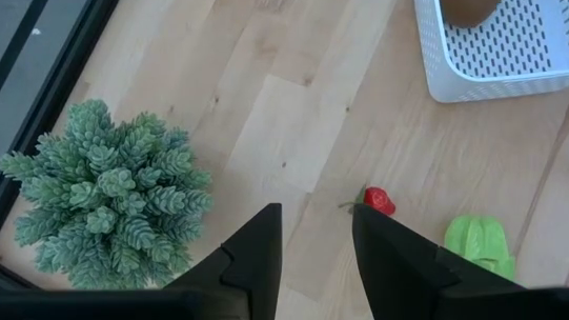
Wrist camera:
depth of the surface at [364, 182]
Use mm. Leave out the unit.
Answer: 329
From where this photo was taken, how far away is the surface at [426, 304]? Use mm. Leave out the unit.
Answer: 61
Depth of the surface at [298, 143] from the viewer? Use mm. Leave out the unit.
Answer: 344
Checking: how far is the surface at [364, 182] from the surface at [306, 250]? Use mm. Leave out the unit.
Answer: 86
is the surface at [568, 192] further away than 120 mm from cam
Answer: yes
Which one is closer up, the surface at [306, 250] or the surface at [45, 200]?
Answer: surface at [45, 200]
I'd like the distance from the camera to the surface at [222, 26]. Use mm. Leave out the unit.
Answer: 375
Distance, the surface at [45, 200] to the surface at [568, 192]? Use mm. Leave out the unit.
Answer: 421
